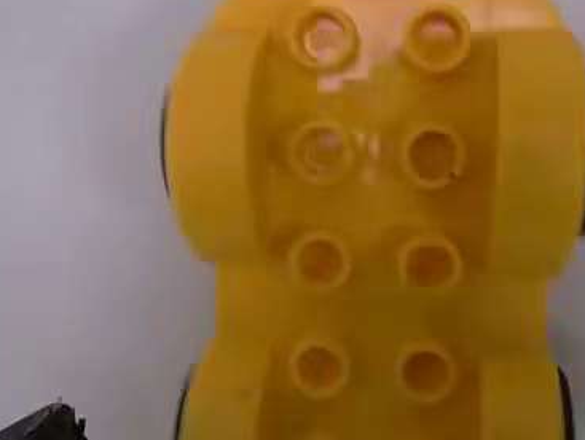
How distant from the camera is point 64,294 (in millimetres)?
128

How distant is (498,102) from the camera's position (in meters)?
0.075

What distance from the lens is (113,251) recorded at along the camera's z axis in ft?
0.408

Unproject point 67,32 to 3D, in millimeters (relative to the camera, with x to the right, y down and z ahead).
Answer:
(-40, -34, 119)

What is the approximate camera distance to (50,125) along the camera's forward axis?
12.3 cm

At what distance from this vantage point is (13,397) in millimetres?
135

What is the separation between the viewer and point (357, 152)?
0.283ft

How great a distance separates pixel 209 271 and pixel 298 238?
0.114 ft

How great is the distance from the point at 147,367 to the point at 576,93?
94 mm

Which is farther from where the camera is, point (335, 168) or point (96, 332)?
point (96, 332)

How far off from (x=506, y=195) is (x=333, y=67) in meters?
0.029

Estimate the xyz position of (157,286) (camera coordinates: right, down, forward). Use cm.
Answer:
(-2.5, 1.3, 12.4)

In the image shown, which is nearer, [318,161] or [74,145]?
[318,161]

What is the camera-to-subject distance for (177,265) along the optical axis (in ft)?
0.400

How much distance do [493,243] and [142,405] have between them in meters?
0.082

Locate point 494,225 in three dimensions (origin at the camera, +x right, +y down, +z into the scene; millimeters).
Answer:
(26, 1, 78)

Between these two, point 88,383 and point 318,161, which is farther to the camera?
point 88,383

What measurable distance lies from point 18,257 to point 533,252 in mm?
98

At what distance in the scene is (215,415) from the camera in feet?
0.296

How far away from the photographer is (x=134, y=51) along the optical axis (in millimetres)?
117

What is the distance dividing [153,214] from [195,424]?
0.045 m
